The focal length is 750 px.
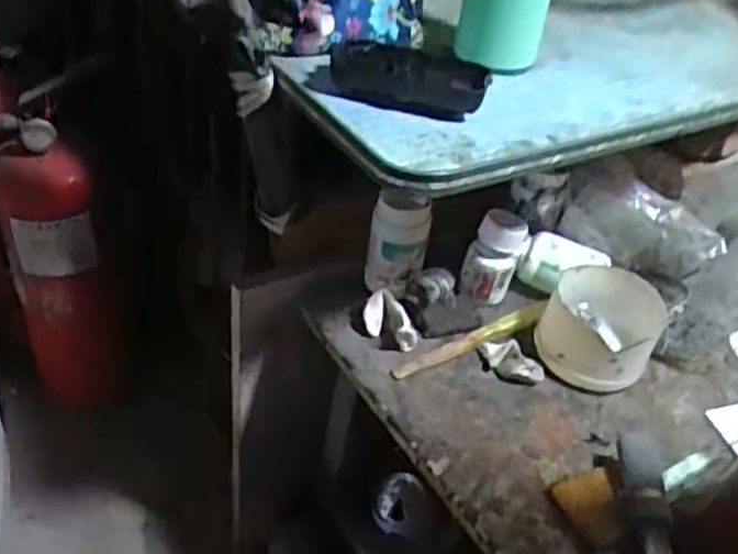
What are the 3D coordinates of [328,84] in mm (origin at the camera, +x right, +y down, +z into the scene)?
(-29, -137, 532)

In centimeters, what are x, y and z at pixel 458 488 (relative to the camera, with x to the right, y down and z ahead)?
(6.2, 14.7, 52.5)

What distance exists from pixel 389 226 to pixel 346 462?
0.271 m

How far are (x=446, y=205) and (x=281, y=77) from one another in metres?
0.202

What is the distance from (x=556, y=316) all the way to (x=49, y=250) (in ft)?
1.756

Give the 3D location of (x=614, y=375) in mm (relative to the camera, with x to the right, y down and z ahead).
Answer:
(192, 77, 601)

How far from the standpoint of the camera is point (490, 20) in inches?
22.69

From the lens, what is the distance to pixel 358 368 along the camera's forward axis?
23.69 inches

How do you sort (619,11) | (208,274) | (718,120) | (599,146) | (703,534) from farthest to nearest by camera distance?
(208,274), (619,11), (718,120), (599,146), (703,534)

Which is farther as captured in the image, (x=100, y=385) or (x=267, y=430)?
(x=100, y=385)

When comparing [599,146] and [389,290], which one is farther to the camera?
[389,290]

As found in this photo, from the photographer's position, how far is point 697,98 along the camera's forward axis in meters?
0.601

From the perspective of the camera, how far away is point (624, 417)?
1.966 feet

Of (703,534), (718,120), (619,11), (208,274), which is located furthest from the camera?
(208,274)

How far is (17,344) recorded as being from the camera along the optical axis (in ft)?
3.230

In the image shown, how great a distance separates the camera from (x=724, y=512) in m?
0.488

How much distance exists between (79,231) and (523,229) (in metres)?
0.481

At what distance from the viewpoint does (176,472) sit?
41.17 inches

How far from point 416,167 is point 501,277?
208 mm

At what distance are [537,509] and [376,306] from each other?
7.82 inches

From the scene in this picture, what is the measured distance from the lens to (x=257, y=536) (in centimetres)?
89.2

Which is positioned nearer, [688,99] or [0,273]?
[688,99]

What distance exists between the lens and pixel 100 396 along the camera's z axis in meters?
1.000
